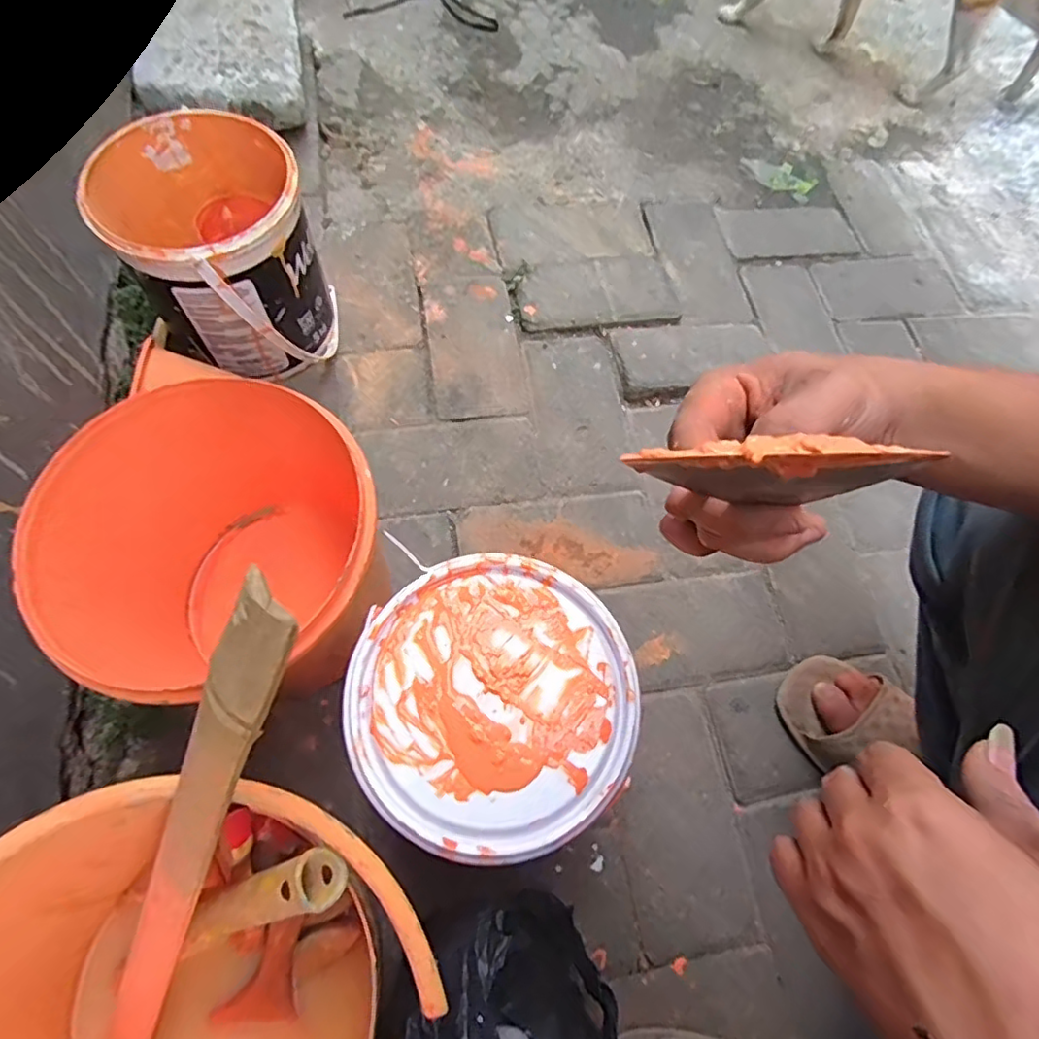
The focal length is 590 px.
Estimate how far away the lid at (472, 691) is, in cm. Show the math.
Endpoints: (490, 553), (490, 865)
Real size ≈ 19.1 cm
Size in pixels = 865 − 553 = 312 px
Depth = focal length × real size ÷ size in pixels = 590 × 19.1 ÷ 312 = 36.1 cm
